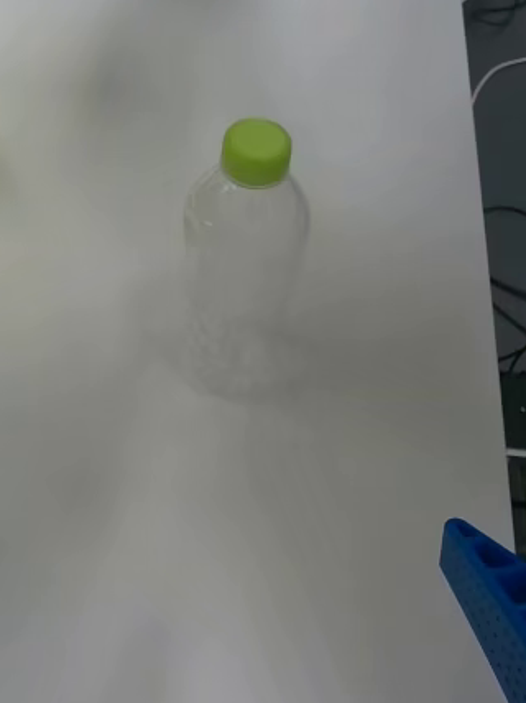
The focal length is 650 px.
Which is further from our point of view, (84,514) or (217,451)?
(217,451)

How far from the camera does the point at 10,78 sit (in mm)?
583

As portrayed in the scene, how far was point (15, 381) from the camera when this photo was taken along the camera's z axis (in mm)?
436

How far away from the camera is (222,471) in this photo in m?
0.42

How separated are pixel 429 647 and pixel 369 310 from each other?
23.5cm

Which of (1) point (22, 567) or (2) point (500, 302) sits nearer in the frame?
(1) point (22, 567)

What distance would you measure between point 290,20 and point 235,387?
0.42 metres

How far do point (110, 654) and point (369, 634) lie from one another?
0.15m

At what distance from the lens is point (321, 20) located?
67.1 cm

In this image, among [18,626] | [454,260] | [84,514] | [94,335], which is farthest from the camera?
[454,260]

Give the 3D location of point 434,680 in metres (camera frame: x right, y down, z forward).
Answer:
(0.098, 0.189, 0.377)

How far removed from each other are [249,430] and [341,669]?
0.507 ft

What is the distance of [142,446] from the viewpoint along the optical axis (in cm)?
42.4

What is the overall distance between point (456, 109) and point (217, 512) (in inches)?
17.56

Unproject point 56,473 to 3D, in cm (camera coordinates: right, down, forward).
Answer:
(-13.4, 7.9, 40.8)

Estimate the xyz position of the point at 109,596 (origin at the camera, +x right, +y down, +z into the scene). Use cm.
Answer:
(-9.1, 14.6, 37.6)

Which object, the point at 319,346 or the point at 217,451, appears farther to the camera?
the point at 319,346

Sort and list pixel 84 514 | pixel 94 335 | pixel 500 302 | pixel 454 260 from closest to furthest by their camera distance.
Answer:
pixel 84 514 → pixel 94 335 → pixel 454 260 → pixel 500 302

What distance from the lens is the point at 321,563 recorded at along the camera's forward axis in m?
0.40

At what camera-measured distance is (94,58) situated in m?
0.61

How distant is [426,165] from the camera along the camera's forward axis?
1.911ft

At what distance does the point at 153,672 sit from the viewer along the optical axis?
1.179 ft

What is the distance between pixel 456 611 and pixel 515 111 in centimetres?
170.2
